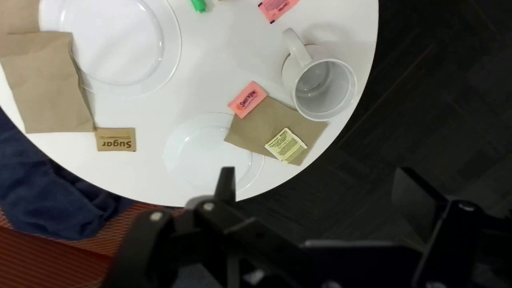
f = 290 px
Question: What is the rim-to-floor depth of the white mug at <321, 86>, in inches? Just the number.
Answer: 3.9

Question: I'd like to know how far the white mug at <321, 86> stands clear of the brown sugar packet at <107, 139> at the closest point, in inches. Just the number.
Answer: 10.4

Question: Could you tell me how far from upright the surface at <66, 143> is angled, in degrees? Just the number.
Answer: 90

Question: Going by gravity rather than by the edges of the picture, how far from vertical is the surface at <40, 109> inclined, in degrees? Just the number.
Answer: 86

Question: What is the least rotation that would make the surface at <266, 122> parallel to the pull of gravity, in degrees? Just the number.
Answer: 88

